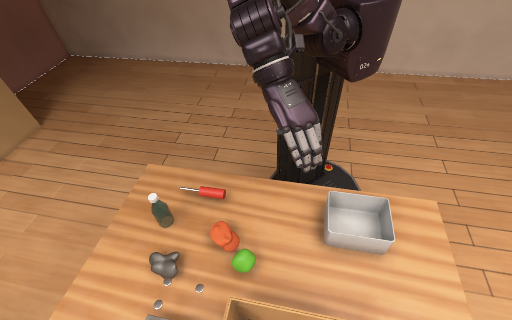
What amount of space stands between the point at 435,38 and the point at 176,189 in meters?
2.693

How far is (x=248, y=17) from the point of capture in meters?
0.355

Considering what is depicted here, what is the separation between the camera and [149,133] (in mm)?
2214

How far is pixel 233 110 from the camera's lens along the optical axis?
2378 mm

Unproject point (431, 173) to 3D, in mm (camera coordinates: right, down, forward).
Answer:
(1198, 92, 1789)

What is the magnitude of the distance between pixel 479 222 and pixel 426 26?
1746 mm

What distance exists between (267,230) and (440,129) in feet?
6.569

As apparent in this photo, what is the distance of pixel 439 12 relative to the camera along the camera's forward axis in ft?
7.295

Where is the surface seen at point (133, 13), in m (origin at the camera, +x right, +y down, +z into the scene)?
(-1.291, -1.544, 2.762)

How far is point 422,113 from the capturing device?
222.4 centimetres

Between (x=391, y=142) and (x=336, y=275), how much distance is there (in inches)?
64.61

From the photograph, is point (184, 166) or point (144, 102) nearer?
point (184, 166)

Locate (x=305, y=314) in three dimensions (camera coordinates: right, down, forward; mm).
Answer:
(91, 285, 483)

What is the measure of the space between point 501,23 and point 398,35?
774mm

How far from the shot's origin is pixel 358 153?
6.385ft

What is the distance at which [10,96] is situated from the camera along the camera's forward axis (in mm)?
2078

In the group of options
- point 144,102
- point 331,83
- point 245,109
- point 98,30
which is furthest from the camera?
point 98,30

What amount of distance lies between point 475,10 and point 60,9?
4061 millimetres

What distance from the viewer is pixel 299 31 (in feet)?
2.111

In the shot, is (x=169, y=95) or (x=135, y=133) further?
(x=169, y=95)

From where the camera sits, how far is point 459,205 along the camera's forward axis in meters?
1.612

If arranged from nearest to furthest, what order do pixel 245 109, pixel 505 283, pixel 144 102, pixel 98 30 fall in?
pixel 505 283 → pixel 245 109 → pixel 144 102 → pixel 98 30

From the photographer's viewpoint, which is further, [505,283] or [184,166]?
[184,166]
